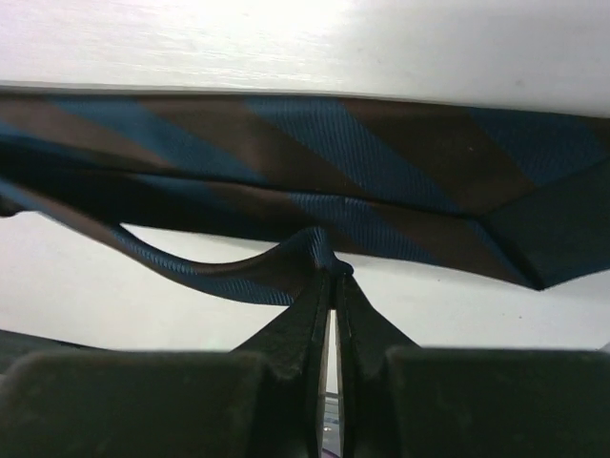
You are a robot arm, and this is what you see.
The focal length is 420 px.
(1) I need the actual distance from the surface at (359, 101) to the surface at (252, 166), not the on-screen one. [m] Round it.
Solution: 0.04 m
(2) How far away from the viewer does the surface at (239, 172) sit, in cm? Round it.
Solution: 14 cm
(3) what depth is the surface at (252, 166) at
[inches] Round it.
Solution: 5 in
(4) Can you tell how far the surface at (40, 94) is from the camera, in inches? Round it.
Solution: 5 in
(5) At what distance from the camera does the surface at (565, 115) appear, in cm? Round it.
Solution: 10 cm
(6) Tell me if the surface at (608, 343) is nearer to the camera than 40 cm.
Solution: yep
